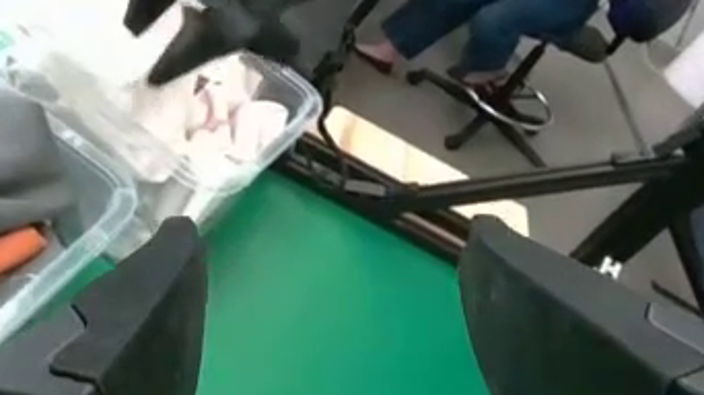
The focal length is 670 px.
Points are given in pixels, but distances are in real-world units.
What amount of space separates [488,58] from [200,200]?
7.378 ft

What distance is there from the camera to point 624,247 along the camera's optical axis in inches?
27.83

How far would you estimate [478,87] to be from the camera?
9.493ft

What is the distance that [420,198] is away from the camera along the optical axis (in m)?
0.716

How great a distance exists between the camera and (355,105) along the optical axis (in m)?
2.524

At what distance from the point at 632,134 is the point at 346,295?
3.366 metres

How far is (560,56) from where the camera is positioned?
3.963m

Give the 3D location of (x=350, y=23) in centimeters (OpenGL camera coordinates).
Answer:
(-0.2, 16.5, -62.5)

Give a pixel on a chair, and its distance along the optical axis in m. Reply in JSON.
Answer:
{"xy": [651, 5], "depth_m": 2.321}

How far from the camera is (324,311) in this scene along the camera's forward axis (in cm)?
61.8

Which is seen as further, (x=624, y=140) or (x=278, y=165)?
(x=624, y=140)

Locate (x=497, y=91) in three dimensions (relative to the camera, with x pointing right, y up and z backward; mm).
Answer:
(606, 456, -2895)

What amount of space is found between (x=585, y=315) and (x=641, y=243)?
0.676 meters

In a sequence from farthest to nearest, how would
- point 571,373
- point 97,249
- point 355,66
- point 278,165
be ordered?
point 355,66 → point 278,165 → point 97,249 → point 571,373

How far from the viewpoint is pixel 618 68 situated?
4.313 m

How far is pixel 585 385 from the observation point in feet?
0.247

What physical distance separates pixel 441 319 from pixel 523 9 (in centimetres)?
190.5

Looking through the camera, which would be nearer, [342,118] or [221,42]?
[221,42]
